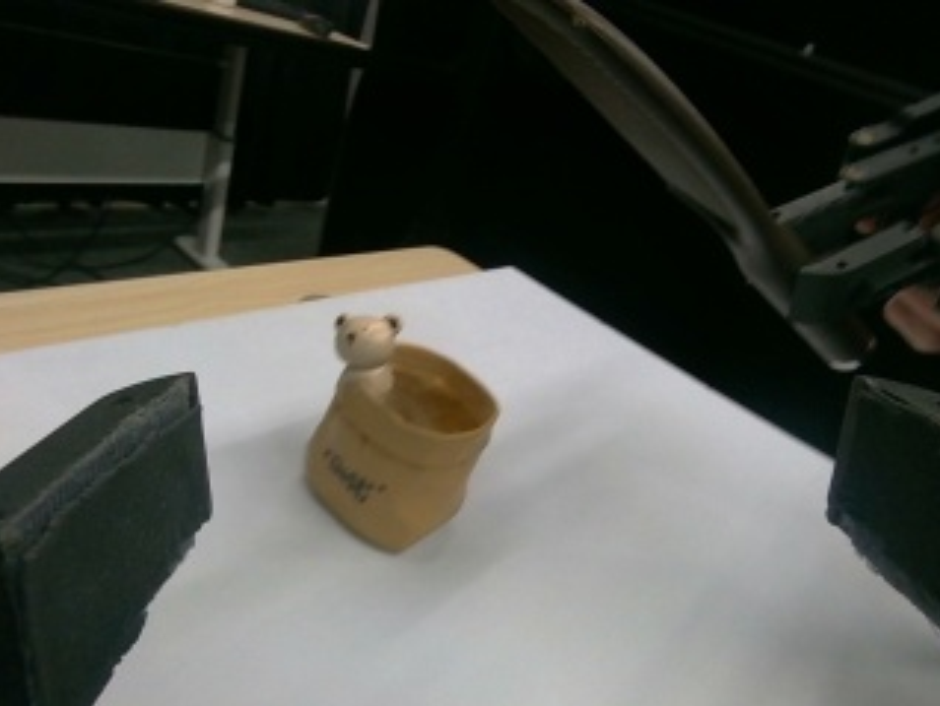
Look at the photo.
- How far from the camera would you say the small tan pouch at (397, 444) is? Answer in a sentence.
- The camera sees the small tan pouch at (397, 444) at a depth of 28.5 centimetres.
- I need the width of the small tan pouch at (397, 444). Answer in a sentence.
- The true width of the small tan pouch at (397, 444) is 7.3 centimetres.
